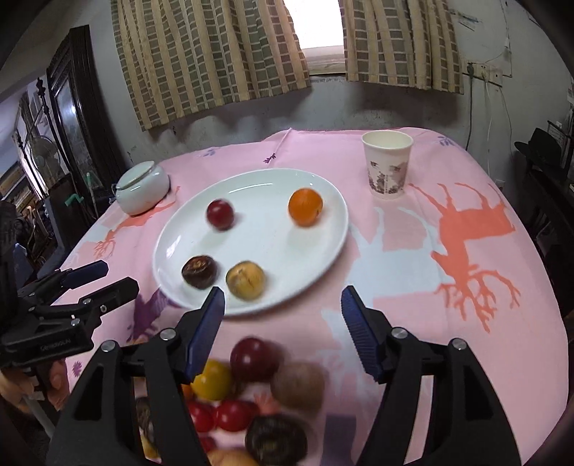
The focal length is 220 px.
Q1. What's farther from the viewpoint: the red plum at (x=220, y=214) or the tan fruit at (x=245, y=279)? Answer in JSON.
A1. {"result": "red plum"}

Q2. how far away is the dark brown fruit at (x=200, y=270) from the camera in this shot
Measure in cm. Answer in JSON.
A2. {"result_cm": 22.4}

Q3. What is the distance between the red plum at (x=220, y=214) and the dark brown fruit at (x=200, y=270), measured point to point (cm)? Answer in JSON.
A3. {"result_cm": 9.2}

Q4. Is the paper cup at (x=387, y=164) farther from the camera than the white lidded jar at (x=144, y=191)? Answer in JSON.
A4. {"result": false}

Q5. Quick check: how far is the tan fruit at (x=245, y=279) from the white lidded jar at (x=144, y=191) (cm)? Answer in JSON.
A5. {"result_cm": 35.2}

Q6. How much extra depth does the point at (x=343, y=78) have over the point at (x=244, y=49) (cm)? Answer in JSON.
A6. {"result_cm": 10.2}

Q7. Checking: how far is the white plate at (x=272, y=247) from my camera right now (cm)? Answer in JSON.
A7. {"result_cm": 26.6}

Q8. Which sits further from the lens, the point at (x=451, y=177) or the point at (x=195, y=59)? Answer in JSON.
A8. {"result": "point at (x=195, y=59)"}

